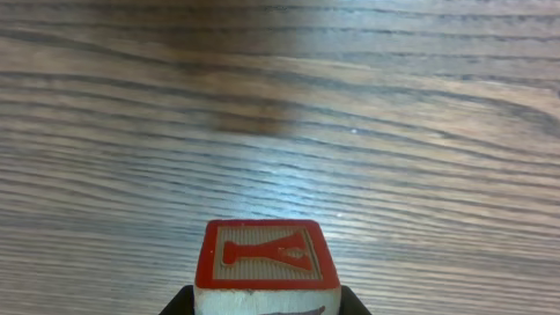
### Measure pixel [378, 308] to pixel [531, 305], straight line. Give it in cm. No need to be exact. Number only.
7

### Depth estimate for pixel [501, 233], please. Give it in cm. No need to be exact. Number only.
16

### Taking depth into account, what's the distance between pixel [398, 165] and pixel [141, 163]? Give it in cm. No need to be exact. Number only.
10

### Give me the range from the camera to pixel [498, 44]. Give it in cm. No need to be exact. Number only.
12

### Between pixel [185, 28] and pixel [501, 233], how far is it? Give it in cm. No need to be exact. Number only.
15

### What's the depth to pixel [185, 28]? Give it in cm. No need to be exact. Number only.
11

### Depth reading at pixel [531, 305]? Give it in cm. No need to be exact. Number only.
18

### Give me the depth of pixel [378, 308]. Give it in cm. No need to be exact. Number only.
18

